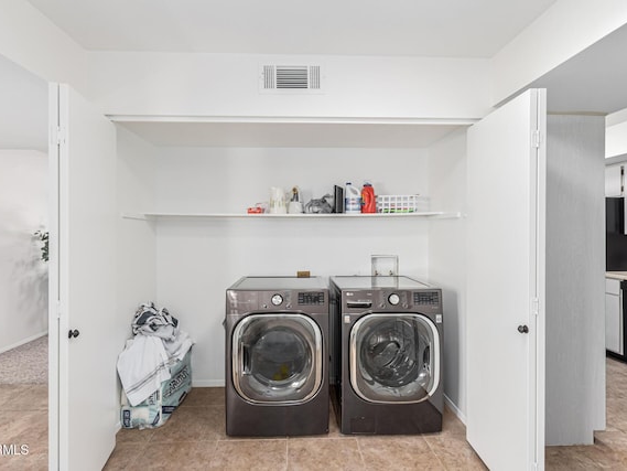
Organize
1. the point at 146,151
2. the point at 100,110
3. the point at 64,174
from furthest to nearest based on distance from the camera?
the point at 146,151 > the point at 100,110 > the point at 64,174

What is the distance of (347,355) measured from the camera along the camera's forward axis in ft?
7.87

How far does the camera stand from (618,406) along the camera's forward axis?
2.97 metres

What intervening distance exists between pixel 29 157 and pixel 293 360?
8.01 ft

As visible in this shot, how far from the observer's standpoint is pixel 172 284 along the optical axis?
122 inches

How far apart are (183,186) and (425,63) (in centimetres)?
211

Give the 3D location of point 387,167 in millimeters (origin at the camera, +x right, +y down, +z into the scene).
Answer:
(649, -603, 3202)

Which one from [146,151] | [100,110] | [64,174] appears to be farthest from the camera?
[146,151]

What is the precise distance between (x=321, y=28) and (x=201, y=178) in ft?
5.44

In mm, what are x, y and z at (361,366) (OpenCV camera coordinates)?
(322, 877, 2423)

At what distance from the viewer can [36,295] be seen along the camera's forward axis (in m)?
2.90

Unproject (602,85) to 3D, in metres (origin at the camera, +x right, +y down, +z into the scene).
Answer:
(1.56, -0.81, 2.00)

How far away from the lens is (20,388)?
8.79 feet

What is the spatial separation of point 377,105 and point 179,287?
7.18 ft

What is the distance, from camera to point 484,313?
82.9 inches

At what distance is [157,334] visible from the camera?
2.58 m

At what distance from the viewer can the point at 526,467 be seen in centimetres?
170

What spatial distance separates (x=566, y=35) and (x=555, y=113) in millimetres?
909

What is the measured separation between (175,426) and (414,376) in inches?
66.8

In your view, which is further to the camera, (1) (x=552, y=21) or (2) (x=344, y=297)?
(2) (x=344, y=297)

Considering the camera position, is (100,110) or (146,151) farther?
(146,151)

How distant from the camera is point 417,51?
2.24m

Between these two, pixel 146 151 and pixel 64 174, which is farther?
pixel 146 151
